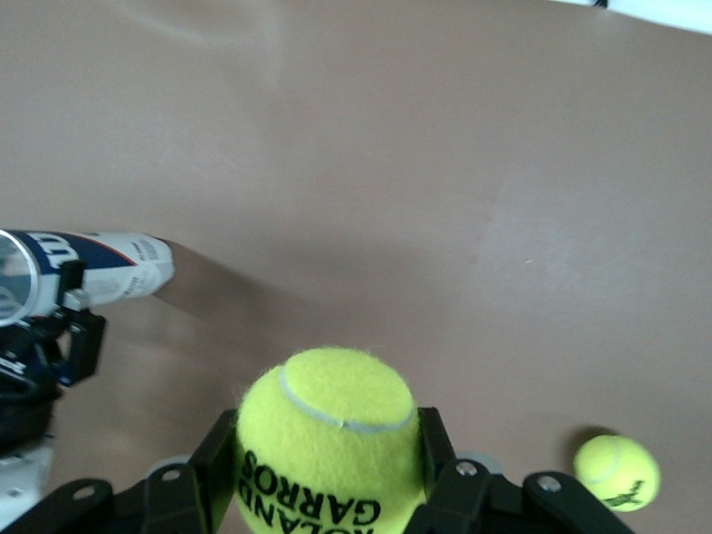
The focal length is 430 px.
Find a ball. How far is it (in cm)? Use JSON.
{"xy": [329, 439], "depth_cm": 11.8}
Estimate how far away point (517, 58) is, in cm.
45.2
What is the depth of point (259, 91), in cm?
50.3
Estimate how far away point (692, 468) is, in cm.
44.1
